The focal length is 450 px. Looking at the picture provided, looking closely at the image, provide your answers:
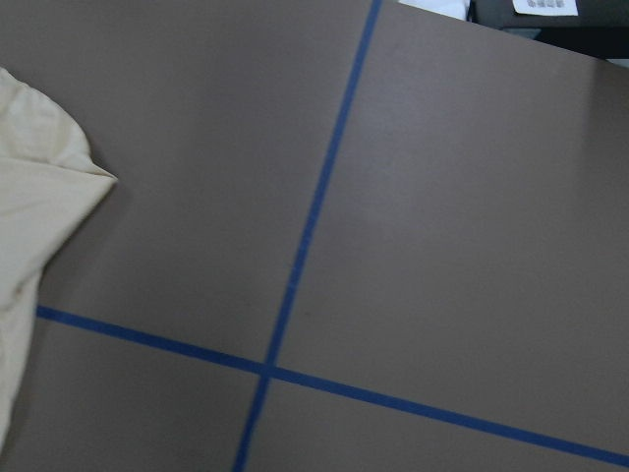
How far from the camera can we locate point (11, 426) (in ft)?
1.240

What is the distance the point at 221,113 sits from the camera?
1.457 ft

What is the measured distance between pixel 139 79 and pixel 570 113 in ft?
1.449

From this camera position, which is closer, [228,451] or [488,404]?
[228,451]

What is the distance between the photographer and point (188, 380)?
0.395 metres

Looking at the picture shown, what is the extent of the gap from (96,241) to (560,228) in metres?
0.443

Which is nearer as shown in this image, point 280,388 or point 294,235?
point 280,388

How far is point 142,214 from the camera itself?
41.9 cm

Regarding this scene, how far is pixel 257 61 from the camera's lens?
1.502ft

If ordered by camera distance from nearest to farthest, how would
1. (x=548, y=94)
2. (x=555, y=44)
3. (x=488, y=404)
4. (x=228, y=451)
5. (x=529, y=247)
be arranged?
1. (x=228, y=451)
2. (x=488, y=404)
3. (x=529, y=247)
4. (x=548, y=94)
5. (x=555, y=44)

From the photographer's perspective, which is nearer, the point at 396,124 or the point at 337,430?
the point at 337,430

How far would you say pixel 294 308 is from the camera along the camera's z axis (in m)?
0.414

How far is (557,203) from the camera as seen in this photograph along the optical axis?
45.5 centimetres

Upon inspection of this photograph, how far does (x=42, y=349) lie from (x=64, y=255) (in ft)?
0.272

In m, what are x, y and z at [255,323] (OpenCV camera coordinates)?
(-0.055, 0.080, 0.409)

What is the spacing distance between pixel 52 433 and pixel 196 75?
34.7 cm

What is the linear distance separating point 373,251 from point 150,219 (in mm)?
209

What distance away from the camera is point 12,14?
0.447 metres

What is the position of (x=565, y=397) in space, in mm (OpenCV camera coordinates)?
(231, 151, 419)

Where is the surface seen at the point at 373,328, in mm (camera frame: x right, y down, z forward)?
(53, 86, 416)

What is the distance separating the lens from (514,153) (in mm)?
461

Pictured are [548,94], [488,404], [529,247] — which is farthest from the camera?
[548,94]

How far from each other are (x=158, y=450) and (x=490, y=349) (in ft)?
1.007
